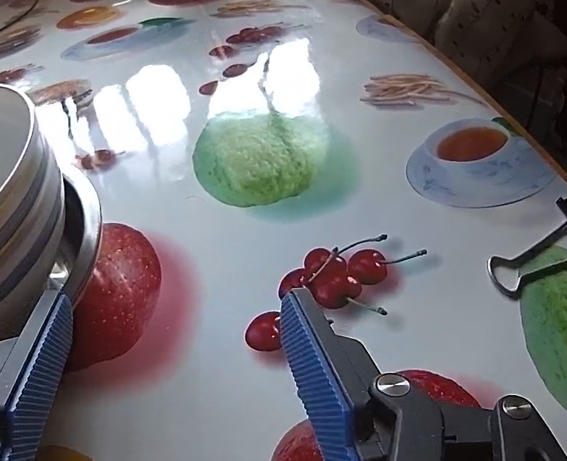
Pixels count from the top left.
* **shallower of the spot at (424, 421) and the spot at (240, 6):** The spot at (424, 421).
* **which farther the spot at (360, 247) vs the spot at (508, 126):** The spot at (508, 126).
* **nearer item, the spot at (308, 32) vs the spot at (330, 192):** The spot at (330, 192).
